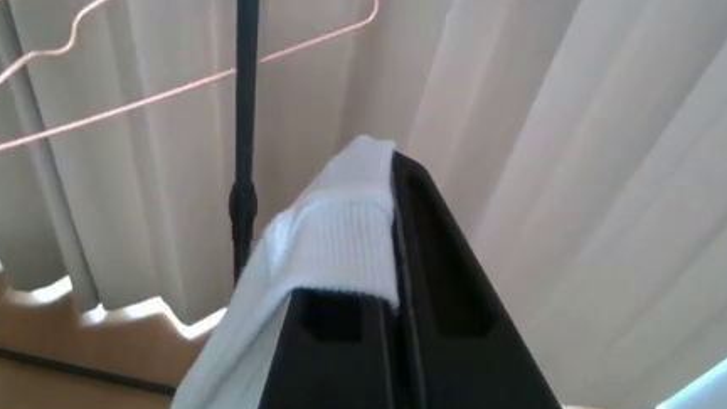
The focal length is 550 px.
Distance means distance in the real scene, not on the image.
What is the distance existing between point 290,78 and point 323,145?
0.499 ft

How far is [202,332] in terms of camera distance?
4.652 ft

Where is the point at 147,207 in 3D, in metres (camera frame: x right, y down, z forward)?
(-0.452, 0.007, 1.122)

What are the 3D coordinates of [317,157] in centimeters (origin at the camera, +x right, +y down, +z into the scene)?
(-8.3, -8.3, 96.4)

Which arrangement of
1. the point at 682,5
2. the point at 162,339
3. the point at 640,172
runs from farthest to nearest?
the point at 162,339 > the point at 640,172 > the point at 682,5

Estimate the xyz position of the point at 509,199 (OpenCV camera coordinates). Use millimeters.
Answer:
(248, -9, 955)

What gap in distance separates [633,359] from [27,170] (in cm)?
137.9

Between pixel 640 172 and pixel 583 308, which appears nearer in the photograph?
pixel 640 172

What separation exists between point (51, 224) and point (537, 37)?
1.092 meters

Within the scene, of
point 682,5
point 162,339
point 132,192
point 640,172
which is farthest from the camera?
point 162,339

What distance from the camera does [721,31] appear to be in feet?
2.287

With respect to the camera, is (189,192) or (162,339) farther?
(162,339)

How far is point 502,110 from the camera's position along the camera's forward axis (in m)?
0.826

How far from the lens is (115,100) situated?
929mm

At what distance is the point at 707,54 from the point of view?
72.2cm

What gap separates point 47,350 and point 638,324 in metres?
1.358

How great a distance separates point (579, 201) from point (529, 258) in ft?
0.570

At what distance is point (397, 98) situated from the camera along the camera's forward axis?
0.829 m

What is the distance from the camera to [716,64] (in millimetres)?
730

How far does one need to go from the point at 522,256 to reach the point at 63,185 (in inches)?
35.31

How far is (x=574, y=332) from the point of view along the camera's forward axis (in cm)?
123.2

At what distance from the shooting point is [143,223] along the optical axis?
1177mm
